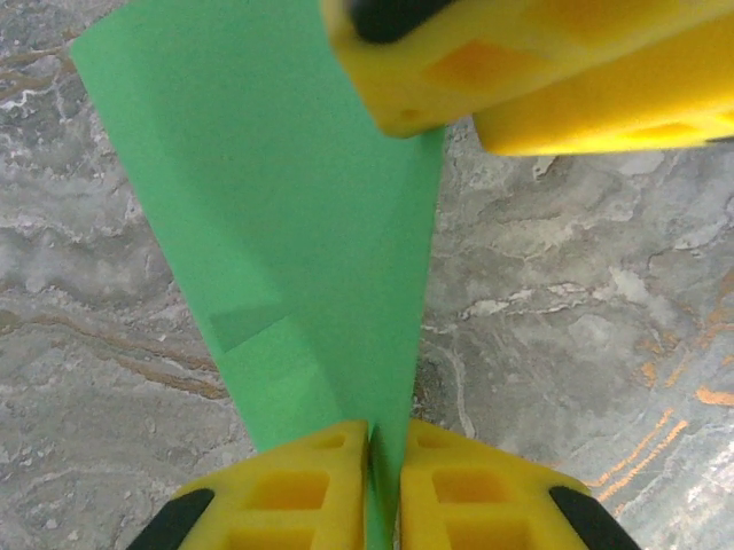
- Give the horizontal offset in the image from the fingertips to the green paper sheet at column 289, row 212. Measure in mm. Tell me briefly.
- About 23mm left, I think.
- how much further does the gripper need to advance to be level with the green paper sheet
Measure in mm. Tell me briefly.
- Estimated 41mm.
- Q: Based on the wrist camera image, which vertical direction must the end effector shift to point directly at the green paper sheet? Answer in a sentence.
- Go up to aim at the green paper sheet.
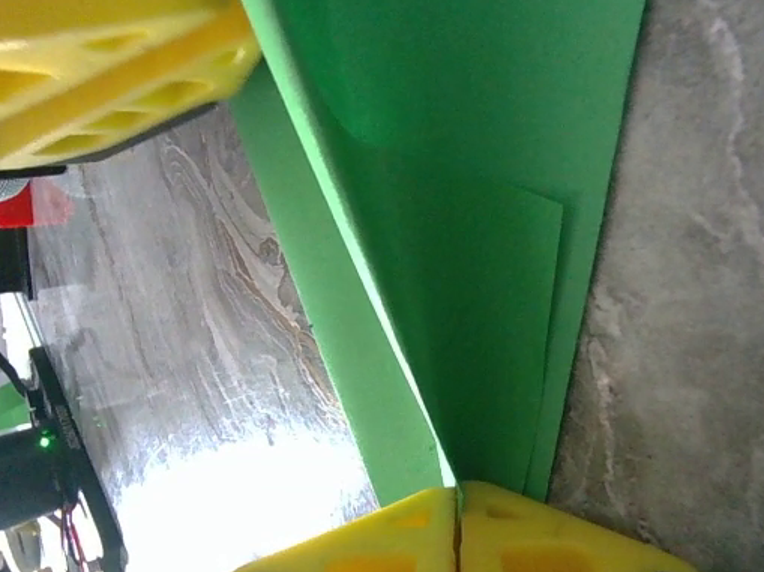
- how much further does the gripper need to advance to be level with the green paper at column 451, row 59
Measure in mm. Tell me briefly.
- Estimated 6mm.
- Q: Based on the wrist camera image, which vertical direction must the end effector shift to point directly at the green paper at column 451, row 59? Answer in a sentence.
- Go up to aim at the green paper at column 451, row 59.
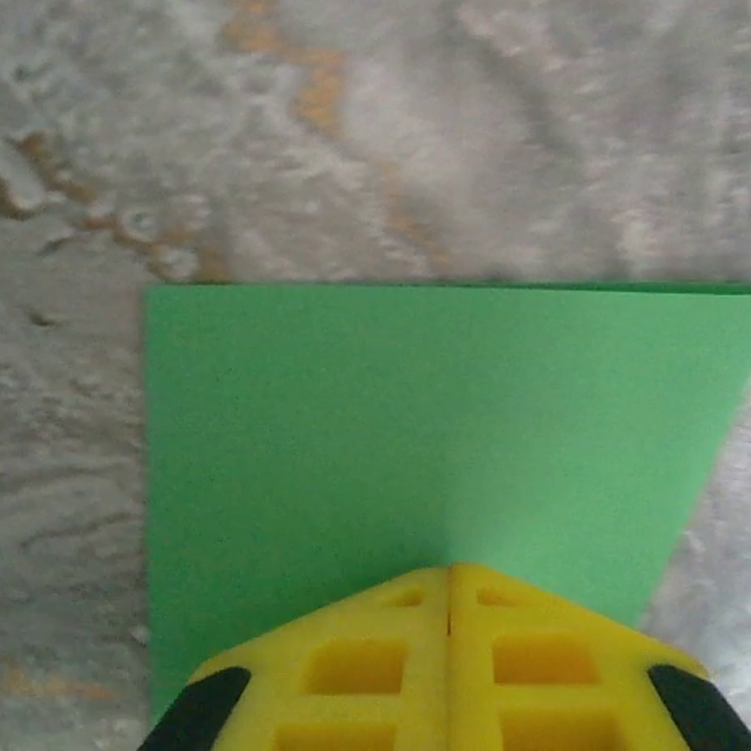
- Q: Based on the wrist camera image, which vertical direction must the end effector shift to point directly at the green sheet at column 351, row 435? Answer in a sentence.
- Go up to aim at the green sheet.
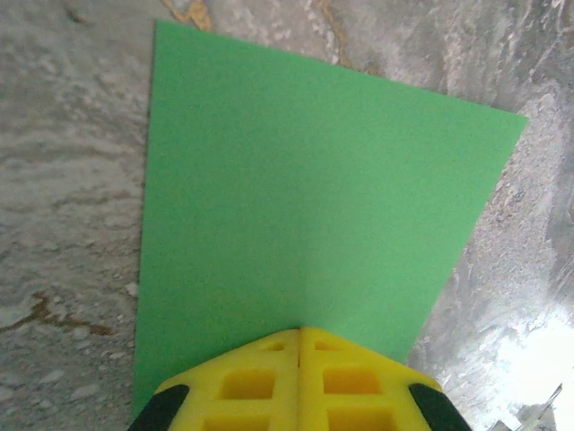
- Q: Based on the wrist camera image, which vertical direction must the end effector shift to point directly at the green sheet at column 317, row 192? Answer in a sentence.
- Go up to aim at the green sheet.
